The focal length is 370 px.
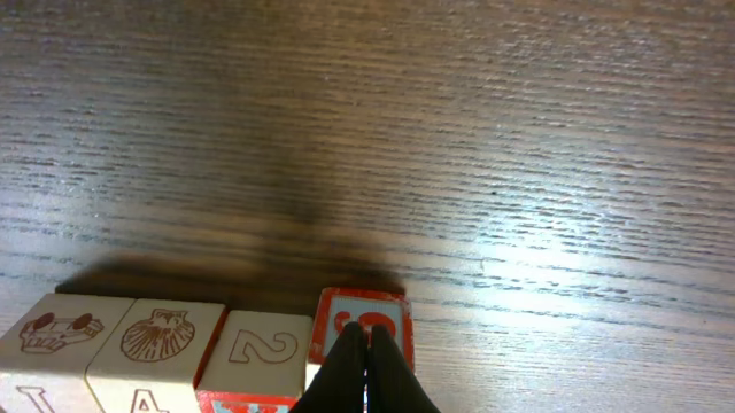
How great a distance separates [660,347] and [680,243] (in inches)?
1.91

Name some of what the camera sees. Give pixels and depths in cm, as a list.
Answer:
- shell block (155,337): 11.3 cm
- car block (52,333): 11.2 cm
- red-framed block (363,311): 11.3 cm

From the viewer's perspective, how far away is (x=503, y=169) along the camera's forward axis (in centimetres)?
9.9

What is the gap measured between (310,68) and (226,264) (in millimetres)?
68

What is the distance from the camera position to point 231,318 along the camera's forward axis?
126 mm

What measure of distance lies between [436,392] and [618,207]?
0.10 m

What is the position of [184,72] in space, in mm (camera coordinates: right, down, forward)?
(-43, -32, 88)

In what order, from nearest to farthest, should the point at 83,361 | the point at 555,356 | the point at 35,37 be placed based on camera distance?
the point at 35,37 < the point at 83,361 < the point at 555,356

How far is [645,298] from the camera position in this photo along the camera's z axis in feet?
0.40

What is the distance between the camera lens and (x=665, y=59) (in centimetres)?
8.4

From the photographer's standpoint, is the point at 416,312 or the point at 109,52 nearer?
the point at 109,52

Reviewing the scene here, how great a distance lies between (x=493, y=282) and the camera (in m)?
0.12

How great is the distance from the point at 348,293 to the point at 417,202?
0.124 ft

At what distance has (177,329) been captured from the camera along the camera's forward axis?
0.381 feet

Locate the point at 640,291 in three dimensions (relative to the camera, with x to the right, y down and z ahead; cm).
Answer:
(9.0, 2.8, 12.1)

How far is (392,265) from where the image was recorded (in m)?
0.12

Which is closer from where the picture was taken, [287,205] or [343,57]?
[343,57]

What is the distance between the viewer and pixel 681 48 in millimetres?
83
